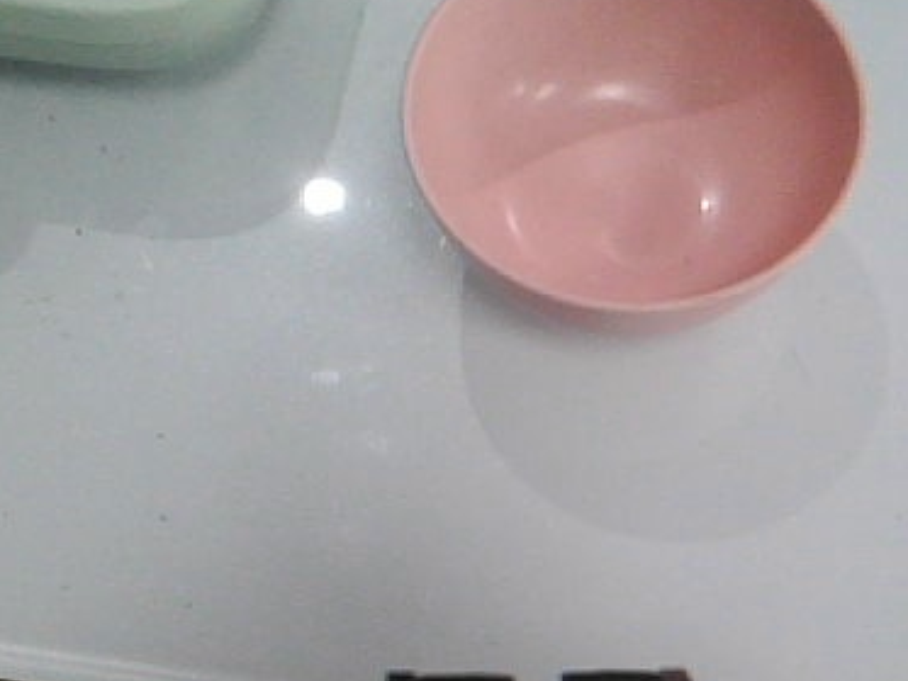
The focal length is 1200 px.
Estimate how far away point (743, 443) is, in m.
0.372
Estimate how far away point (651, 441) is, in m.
0.373
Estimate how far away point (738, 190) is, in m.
0.387
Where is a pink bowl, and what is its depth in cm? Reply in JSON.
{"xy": [634, 103], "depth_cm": 40.3}
